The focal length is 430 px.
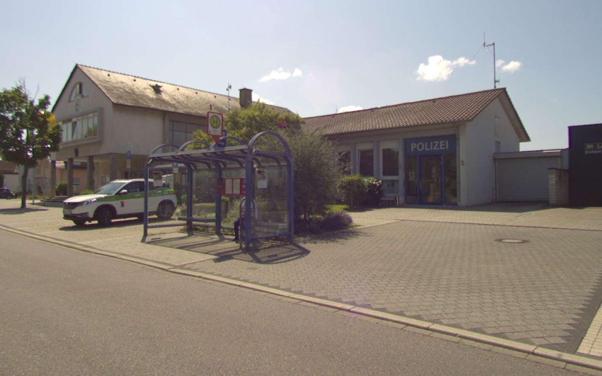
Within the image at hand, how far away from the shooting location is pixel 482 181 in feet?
73.6

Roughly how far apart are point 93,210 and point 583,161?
22.2 m

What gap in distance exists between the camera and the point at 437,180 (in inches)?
1001

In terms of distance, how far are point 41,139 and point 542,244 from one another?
2960 centimetres

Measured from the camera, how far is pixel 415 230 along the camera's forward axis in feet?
40.2

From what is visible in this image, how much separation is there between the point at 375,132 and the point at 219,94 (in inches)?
1058

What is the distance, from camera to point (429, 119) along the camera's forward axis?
21.6 m

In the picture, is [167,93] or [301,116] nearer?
[301,116]

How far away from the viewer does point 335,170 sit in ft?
44.4

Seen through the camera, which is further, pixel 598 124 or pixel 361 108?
pixel 361 108

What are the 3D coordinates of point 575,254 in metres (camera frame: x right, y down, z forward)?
(5.19, 1.21, 8.32)

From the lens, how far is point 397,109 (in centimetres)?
2633

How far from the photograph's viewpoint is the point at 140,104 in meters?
32.4

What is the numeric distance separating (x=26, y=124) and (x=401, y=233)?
2541cm

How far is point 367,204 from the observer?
21424 mm

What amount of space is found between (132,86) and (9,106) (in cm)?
1080

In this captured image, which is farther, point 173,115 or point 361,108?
point 173,115

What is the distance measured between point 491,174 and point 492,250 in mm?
15973

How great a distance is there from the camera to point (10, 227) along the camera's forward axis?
50.1 ft

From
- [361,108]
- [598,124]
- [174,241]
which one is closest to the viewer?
[174,241]

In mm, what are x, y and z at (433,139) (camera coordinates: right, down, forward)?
(6800, -2453, 22144)

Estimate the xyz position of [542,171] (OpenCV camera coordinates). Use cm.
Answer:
(1255, -84, 2265)

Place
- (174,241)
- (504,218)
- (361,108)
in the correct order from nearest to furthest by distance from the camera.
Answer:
(174,241) < (504,218) < (361,108)
